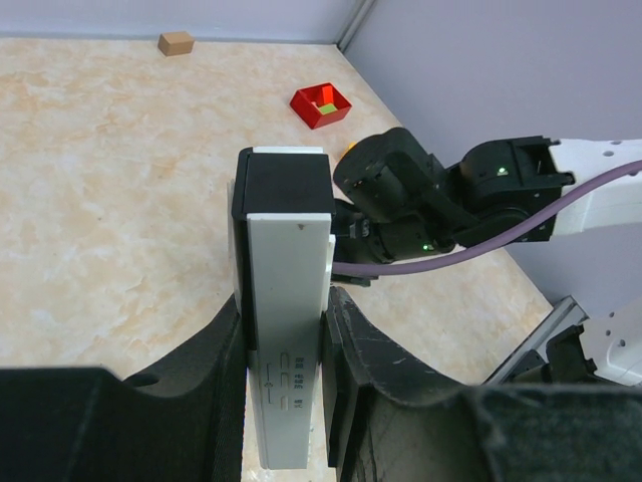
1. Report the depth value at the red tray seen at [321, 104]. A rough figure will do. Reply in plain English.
The estimated depth of the red tray seen at [321, 104] from the camera is 788 mm.
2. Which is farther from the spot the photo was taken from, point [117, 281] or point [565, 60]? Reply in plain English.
Of point [117, 281] and point [565, 60], the one with the larger depth is point [565, 60].
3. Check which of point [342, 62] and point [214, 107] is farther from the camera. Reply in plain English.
In this photo, of point [342, 62] and point [214, 107], the more distant one is point [342, 62].
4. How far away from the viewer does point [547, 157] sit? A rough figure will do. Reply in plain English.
Point [547, 157] lies at roughly 344 mm from the camera.
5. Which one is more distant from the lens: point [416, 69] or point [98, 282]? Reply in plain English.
Between point [98, 282] and point [416, 69], the one that lies farther from the camera is point [416, 69].
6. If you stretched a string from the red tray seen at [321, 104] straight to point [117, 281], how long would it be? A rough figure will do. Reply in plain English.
A straight line from the red tray seen at [321, 104] to point [117, 281] would be 502 mm long.
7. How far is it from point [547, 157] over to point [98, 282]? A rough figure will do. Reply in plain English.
As the crow flies, point [547, 157] to point [98, 282] is 422 mm.
